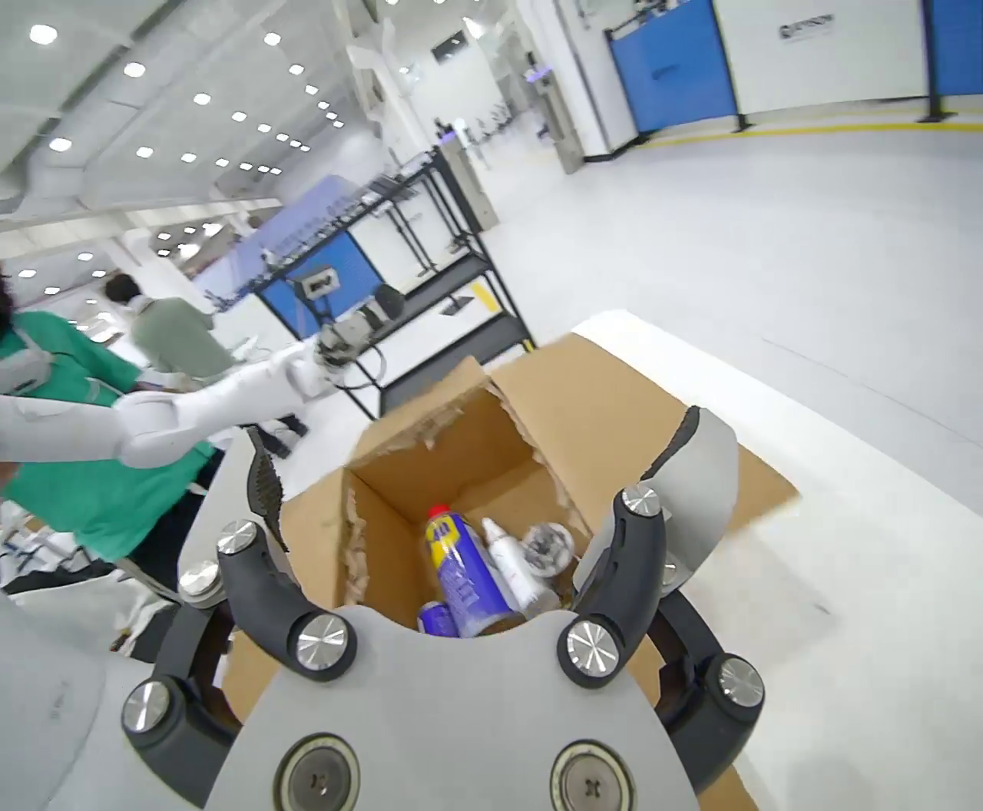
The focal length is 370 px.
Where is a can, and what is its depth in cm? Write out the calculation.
Pixel: (461, 569)
Opposite edges: (439, 580), (490, 558)
Size in the image = sqrt((490 - 439)**2 + (580 - 558)**2) = 56 px
Actual size ~ 6.0 cm
Distance from the camera = focal length * actual size / size in the image = 370 * 6.0 / 56 = 39.6 cm
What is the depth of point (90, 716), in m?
0.349
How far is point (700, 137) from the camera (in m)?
3.032
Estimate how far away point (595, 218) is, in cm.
297.5
